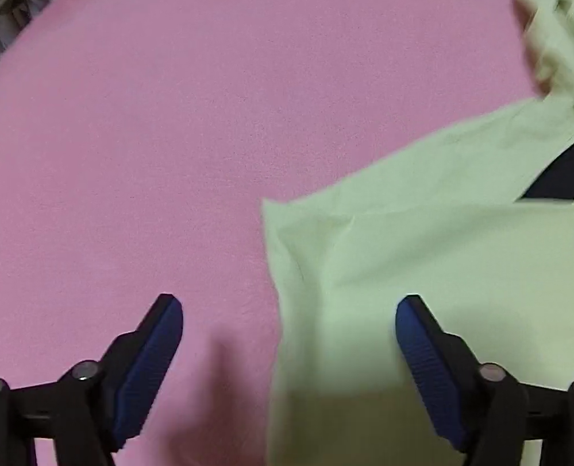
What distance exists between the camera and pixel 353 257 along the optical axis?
163 millimetres

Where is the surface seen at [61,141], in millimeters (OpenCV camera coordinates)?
(-220, -86, 287)

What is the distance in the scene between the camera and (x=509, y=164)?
16.1cm

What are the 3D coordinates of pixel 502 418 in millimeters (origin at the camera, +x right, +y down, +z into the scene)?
(45, 40, 57)

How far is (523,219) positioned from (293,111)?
162 mm

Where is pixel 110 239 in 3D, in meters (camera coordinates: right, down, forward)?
(-0.114, 0.006, 0.210)

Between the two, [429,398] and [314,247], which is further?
[314,247]

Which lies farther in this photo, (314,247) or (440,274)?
(314,247)

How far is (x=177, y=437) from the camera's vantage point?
13.9 cm

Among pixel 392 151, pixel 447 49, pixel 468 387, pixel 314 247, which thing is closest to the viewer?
pixel 468 387

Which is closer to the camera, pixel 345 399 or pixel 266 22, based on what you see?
pixel 345 399

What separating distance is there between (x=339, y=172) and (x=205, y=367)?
127 mm

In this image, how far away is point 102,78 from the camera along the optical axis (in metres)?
0.333

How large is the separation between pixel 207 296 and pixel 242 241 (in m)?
0.035

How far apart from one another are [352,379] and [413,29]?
28.5 centimetres

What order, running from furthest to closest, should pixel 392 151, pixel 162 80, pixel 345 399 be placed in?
pixel 162 80
pixel 392 151
pixel 345 399

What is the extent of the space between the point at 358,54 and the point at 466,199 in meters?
0.162

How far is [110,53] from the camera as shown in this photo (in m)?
0.367

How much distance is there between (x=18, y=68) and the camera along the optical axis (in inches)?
18.76

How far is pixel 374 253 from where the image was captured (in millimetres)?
162

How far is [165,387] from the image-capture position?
152 millimetres

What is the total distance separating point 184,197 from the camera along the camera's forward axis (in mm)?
214

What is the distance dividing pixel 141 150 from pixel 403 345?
226 mm
